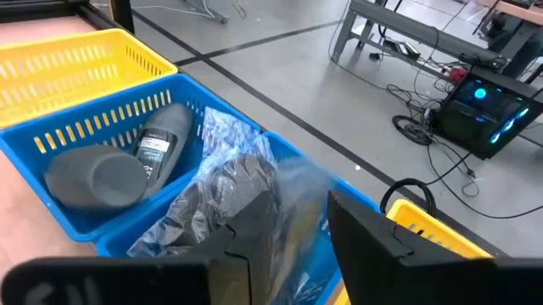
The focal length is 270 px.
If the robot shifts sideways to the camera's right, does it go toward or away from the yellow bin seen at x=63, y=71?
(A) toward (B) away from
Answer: B
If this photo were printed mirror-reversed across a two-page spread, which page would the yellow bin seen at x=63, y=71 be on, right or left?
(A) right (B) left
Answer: A
